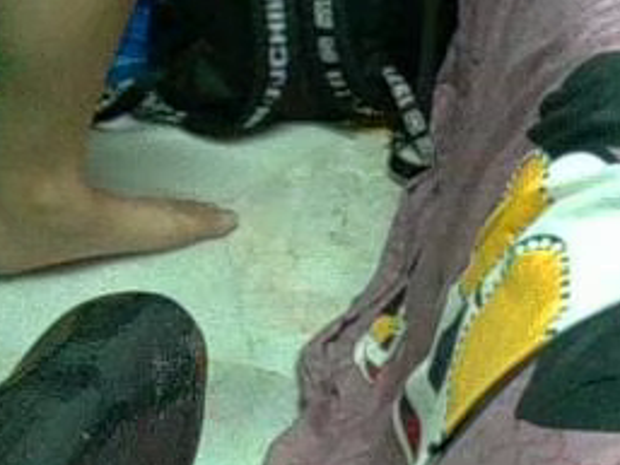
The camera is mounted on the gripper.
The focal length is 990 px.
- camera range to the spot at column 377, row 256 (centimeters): 100.4
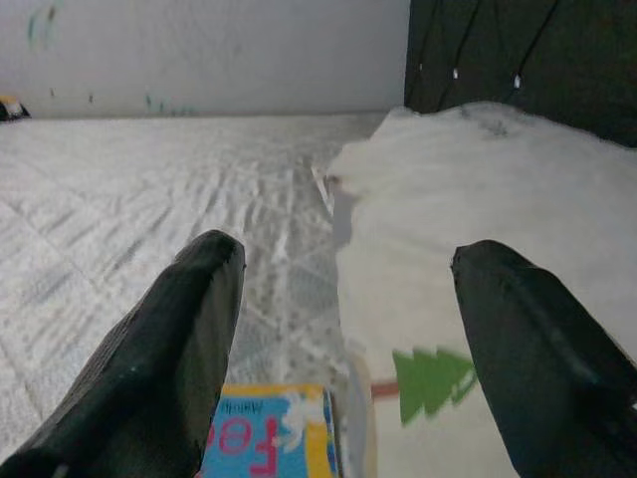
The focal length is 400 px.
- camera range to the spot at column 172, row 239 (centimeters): 58.4
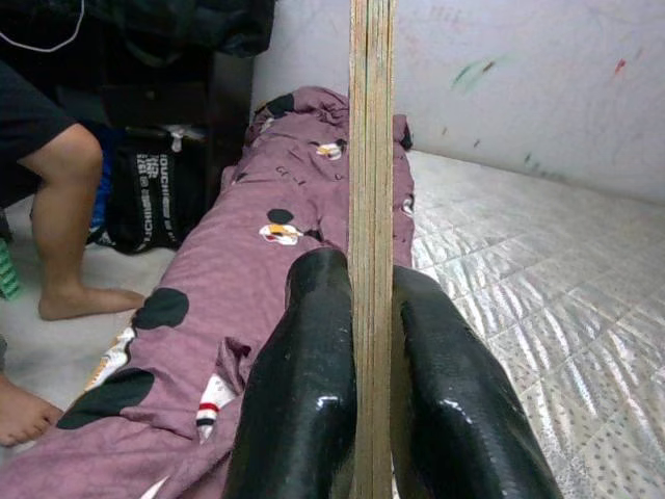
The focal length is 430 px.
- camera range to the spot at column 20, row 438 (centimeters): 81.1
